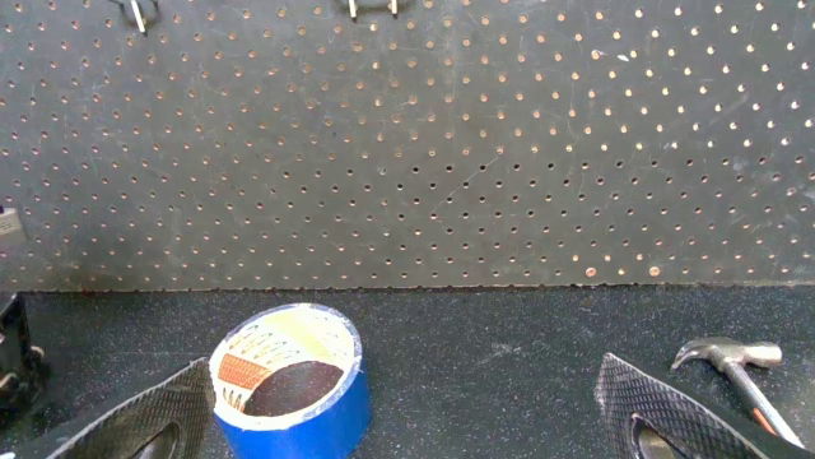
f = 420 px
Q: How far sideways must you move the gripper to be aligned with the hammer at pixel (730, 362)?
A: Right: 20.2 centimetres.
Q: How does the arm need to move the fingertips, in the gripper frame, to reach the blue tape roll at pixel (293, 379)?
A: Left: 8.0 centimetres, down: 15.1 centimetres, forward: 13.0 centimetres.
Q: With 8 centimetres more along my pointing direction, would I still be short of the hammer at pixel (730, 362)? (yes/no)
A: Yes.
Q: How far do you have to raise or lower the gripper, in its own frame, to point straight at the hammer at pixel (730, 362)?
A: Down: 12.1 centimetres.
